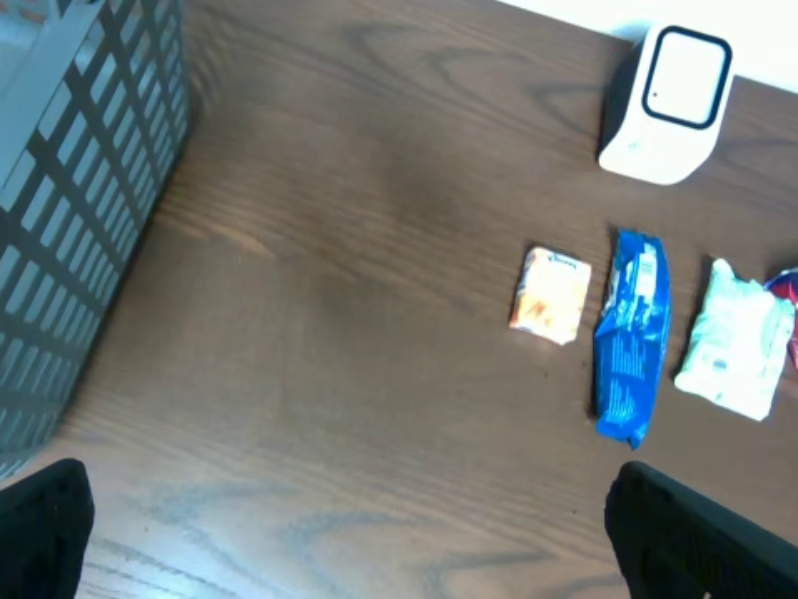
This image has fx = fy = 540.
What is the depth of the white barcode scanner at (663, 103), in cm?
47.8
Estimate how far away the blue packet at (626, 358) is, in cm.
48.9
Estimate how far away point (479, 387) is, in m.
0.469
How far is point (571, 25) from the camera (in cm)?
58.4
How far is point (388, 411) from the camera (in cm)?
45.6
